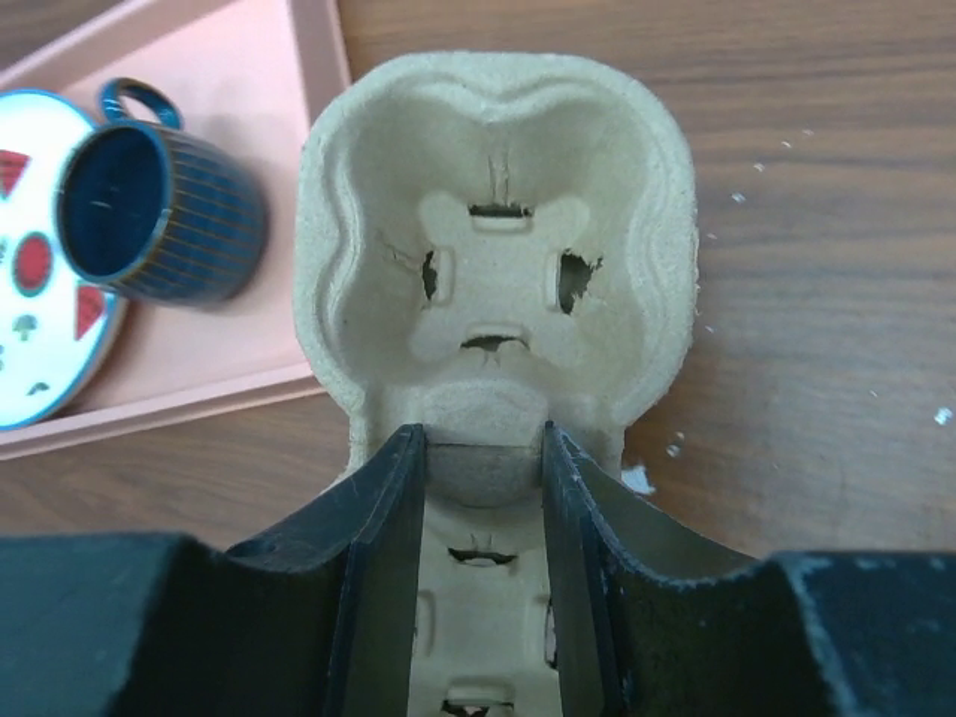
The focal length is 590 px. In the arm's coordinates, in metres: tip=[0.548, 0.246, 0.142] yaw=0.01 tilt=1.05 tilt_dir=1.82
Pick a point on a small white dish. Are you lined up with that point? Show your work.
Small white dish: pixel (57, 320)
Spot straight below the gripper: (484, 438)
Error right in the picture ~ -0.311 m
Error up in the picture ~ 0.070 m
Picture right, in the arm's axes = (cos(yaw), sin(yaw)) = (cos(0.01), sin(0.01)) = (1.000, 0.010)
Picture up, in the arm's axes = (-sin(yaw), cos(yaw)) = (-0.010, 1.000)
Move = error right * picture right + error up * picture up = -0.311 * (1.000, 0.010) + 0.070 * (-0.010, 1.000) = (-0.312, 0.067) m
Target = tip + move = (0.548, 0.246) + (-0.312, 0.067) = (0.236, 0.313) m
Distance to move = sqrt((-0.312)**2 + 0.067**2) = 0.319 m
Lined up (within 0.02 m)? 0.319 >= 0.02, so no
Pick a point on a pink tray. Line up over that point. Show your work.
Pink tray: pixel (250, 67)
Spot straight below the gripper: (484, 438)
Error right in the picture ~ -0.174 m
Error up in the picture ~ 0.201 m
Picture right, in the arm's axes = (cos(yaw), sin(yaw)) = (cos(0.01), sin(0.01)) = (1.000, 0.010)
Picture up, in the arm's axes = (-sin(yaw), cos(yaw)) = (-0.010, 1.000)
Move = error right * picture right + error up * picture up = -0.174 * (1.000, 0.010) + 0.201 * (-0.010, 1.000) = (-0.176, 0.199) m
Target = tip + move = (0.548, 0.246) + (-0.176, 0.199) = (0.372, 0.445) m
Distance to move = sqrt((-0.176)**2 + 0.199**2) = 0.266 m
Already lined up (within 0.02 m)? 0.266 >= 0.02, so no
